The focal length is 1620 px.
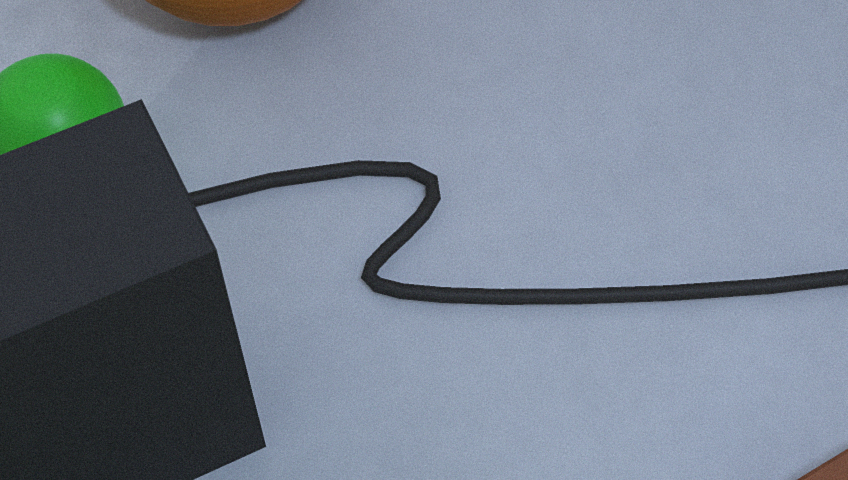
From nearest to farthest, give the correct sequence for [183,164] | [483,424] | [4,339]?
[4,339] < [483,424] < [183,164]

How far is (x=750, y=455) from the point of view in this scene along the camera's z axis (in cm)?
40.5

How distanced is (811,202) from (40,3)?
0.233 meters

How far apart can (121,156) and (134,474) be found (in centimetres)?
9.0

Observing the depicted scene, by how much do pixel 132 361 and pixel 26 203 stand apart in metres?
0.041

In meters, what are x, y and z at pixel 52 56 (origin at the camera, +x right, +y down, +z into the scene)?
(-0.098, -0.049, 0.428)

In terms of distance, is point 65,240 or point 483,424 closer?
point 65,240

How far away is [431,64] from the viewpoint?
469 millimetres

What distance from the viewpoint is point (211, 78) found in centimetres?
46.7

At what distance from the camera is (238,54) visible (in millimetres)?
472

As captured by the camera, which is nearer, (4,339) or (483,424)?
(4,339)

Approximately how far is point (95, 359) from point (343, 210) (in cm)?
12.2

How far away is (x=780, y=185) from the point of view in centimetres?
44.5

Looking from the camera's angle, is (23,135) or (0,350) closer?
(0,350)

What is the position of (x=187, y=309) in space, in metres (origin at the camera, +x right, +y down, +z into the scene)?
(-0.049, 0.014, 0.336)

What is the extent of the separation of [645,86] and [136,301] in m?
0.193

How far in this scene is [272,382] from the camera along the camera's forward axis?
16.43 inches

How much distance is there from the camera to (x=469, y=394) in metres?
0.415

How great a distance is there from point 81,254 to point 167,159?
0.027 meters

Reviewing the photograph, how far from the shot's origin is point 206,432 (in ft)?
1.265

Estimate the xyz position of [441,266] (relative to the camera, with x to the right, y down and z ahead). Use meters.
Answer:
(0.005, 0.007, 0.434)

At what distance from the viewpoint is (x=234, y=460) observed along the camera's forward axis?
405 millimetres

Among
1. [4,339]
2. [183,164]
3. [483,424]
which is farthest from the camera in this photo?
[183,164]
